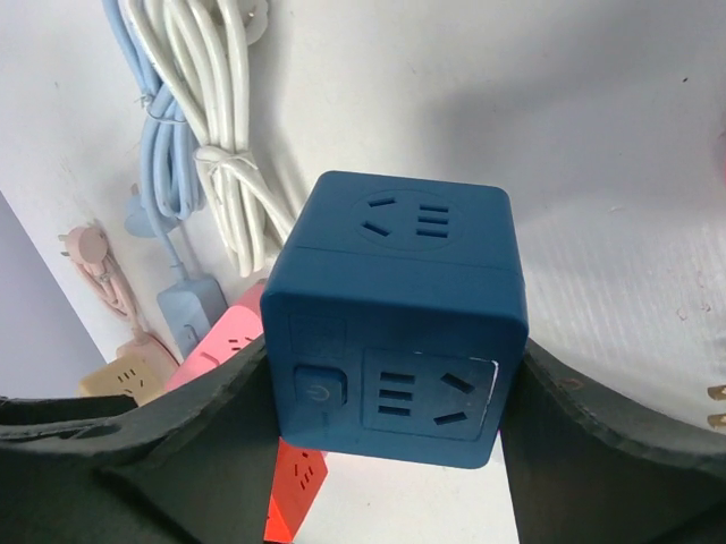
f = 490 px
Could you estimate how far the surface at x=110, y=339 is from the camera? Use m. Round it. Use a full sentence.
The surface at x=110, y=339 has a depth from the camera of 0.66m.
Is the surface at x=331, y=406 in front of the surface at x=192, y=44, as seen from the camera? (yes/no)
yes
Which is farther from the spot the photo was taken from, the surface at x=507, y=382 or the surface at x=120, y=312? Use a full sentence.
Seen from the camera, of the surface at x=507, y=382 and the surface at x=120, y=312 the further one is the surface at x=120, y=312.
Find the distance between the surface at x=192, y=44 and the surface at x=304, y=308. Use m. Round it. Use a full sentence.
As the crow flies, the surface at x=192, y=44 to the surface at x=304, y=308 is 0.17m.
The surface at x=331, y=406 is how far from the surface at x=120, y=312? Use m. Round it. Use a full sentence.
The distance from the surface at x=120, y=312 to the surface at x=331, y=406 is 0.53m.
